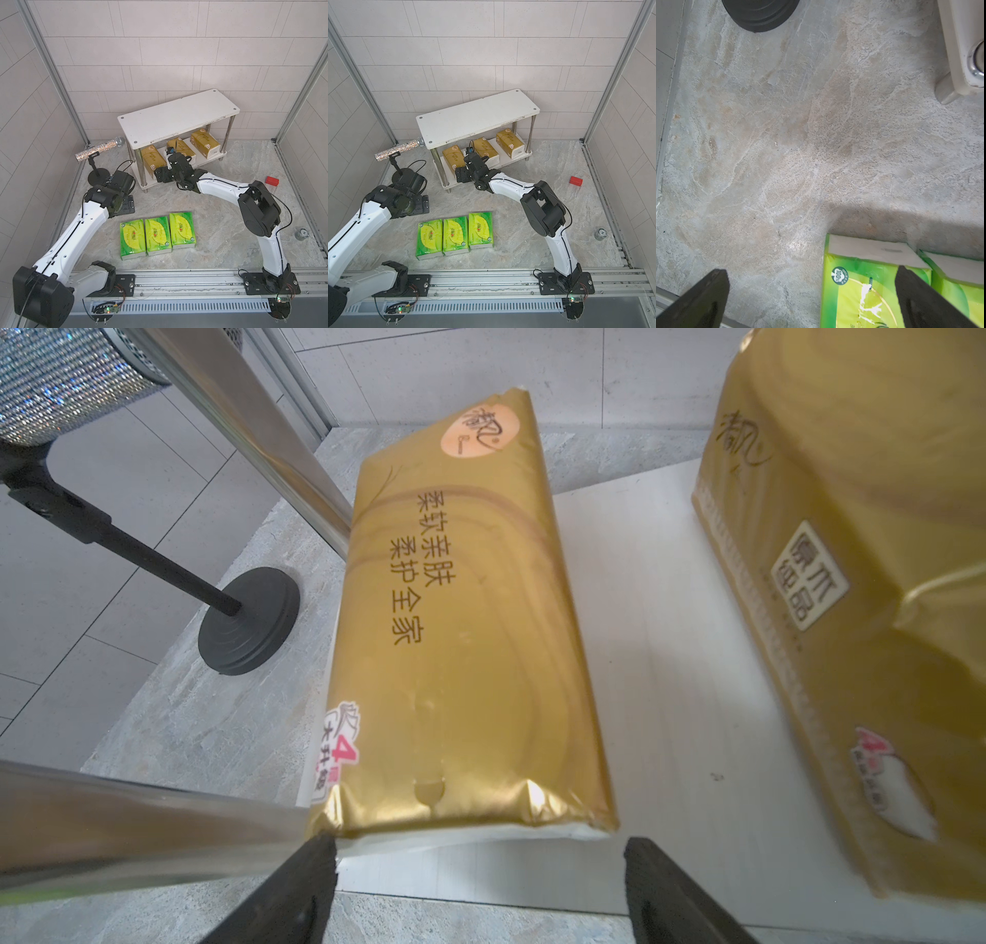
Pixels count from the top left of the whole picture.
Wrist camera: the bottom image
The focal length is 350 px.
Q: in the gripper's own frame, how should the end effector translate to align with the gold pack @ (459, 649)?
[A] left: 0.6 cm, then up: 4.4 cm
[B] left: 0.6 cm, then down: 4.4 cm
[A] left: 0.6 cm, then up: 4.4 cm
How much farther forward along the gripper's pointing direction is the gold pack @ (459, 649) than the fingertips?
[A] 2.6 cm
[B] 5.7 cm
[A] 2.6 cm
